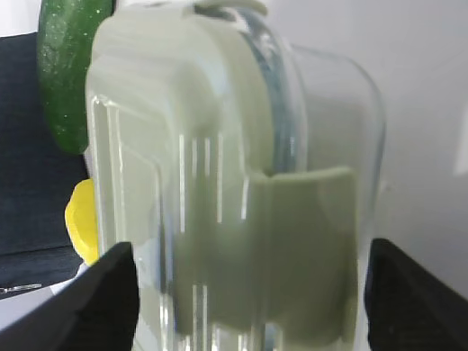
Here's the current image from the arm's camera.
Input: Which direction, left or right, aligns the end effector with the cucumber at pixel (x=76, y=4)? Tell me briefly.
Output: From what I can see, left.
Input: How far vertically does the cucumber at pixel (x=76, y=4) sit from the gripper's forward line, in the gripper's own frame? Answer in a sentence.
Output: I'd say 57 mm up.
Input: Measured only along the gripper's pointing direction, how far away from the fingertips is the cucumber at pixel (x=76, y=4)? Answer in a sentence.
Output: The cucumber at pixel (x=76, y=4) is 193 mm ahead.
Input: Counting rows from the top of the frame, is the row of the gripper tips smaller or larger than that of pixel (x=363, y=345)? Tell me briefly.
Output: The row number is smaller for the gripper tips.
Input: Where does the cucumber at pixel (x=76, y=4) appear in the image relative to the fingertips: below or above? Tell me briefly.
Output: In the image, the cucumber at pixel (x=76, y=4) is above the fingertips.
